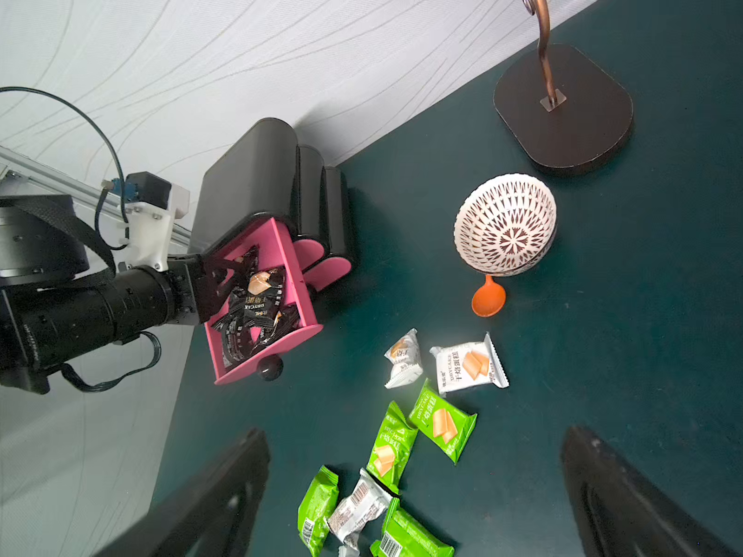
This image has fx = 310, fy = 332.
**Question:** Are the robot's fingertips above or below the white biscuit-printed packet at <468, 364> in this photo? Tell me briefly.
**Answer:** The robot's fingertips appear below the white biscuit-printed packet at <468, 364> in the photo.

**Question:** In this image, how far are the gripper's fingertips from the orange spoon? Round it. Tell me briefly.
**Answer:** Looks like 30 centimeters.

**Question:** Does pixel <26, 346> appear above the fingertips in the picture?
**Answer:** Yes.

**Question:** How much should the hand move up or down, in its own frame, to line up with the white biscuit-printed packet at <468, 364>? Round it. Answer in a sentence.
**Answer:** Go 16 centimeters down.

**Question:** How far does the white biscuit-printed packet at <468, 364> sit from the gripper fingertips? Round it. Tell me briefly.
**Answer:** About 27 centimeters.

